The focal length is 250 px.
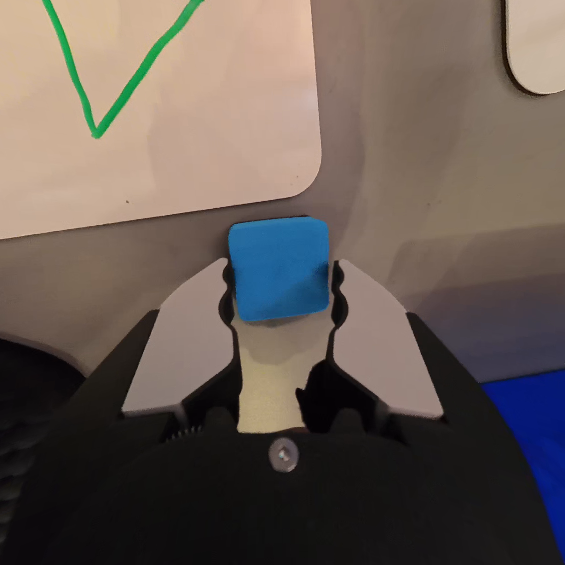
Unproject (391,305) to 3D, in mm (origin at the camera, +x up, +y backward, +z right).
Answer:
(-8, -96, 41)

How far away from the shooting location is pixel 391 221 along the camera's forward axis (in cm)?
15.0

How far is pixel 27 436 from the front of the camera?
147mm

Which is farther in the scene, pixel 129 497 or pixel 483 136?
pixel 483 136

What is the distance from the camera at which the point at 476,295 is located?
17.7cm

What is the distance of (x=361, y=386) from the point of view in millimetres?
67

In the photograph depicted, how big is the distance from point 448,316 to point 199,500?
190 millimetres

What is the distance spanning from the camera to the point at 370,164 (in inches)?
5.38

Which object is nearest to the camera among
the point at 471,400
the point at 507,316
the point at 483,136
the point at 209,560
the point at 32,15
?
the point at 209,560

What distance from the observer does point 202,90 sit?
0.378 ft

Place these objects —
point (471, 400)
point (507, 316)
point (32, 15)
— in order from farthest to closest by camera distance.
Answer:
point (507, 316)
point (32, 15)
point (471, 400)

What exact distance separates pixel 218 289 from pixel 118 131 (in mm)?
89

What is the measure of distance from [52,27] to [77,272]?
105 millimetres

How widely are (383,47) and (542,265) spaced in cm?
17.6

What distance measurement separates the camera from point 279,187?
5.28 inches

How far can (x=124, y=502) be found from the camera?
0.04 metres

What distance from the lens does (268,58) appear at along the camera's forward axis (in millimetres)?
114

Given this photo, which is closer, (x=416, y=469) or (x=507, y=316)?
(x=416, y=469)

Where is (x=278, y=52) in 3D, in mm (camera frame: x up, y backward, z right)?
(106, -114, -2)

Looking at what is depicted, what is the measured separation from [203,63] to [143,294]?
11.8cm

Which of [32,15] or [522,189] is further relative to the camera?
[522,189]

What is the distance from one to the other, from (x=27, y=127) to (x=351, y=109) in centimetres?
14.9

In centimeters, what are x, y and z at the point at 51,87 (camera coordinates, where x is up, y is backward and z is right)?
(8.4, -10.8, -9.9)
